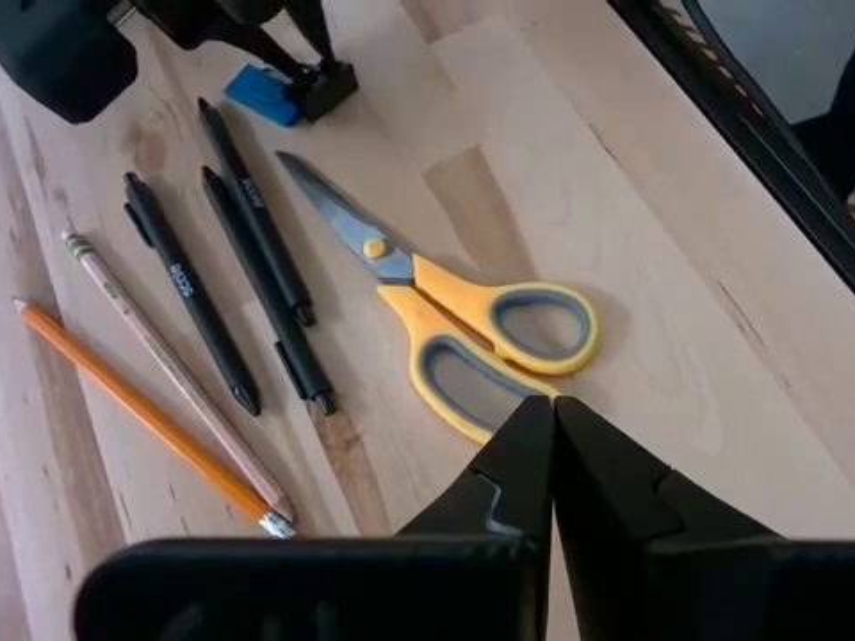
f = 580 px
Do you know how far the fingertips are from the yellow-handled scissors at (x=471, y=326)?
(A) 9 inches
(B) 3 inches
(C) 2 inches
(D) 6 inches
D
